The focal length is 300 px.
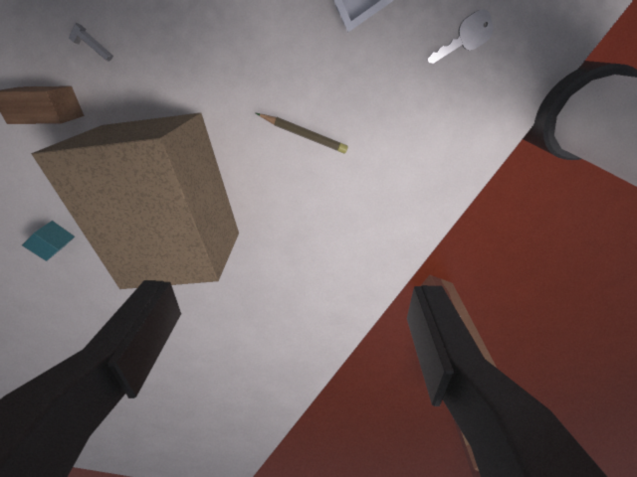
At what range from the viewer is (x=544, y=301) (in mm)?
1382

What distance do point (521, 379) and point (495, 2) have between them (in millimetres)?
2037

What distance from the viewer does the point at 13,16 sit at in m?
0.28

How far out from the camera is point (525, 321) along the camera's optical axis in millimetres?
1457

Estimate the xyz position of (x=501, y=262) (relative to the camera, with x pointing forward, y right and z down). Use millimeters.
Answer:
(1261, 762, 102)

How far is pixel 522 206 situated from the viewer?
1.11 meters

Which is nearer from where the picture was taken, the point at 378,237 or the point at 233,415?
the point at 378,237

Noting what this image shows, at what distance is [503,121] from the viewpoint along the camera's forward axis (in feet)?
1.05

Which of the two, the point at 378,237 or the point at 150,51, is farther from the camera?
the point at 378,237

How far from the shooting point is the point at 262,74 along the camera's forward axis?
0.30m

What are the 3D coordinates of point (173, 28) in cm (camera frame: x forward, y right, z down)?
(27.8, -13.3, -19.4)

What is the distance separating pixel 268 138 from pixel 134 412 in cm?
69.9

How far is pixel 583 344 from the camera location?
1.55 meters

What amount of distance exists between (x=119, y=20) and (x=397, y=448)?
2.75 metres

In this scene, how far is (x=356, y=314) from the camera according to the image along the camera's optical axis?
1.595 feet

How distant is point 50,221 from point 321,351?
0.45 metres

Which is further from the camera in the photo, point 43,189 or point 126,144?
point 43,189
